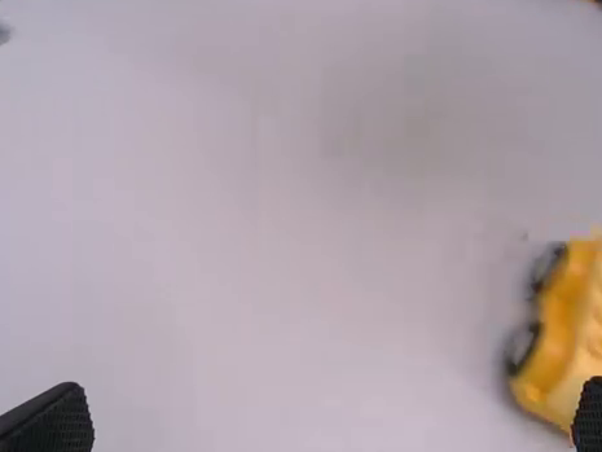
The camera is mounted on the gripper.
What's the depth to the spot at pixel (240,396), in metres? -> 0.209 metres.
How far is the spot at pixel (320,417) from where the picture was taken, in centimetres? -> 20.7 centimetres.
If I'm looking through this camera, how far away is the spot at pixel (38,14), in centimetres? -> 33.2 centimetres.
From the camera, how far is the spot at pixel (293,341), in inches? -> 8.8 inches.
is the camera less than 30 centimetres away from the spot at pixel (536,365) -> Yes.
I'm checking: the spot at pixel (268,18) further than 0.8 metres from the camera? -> No.
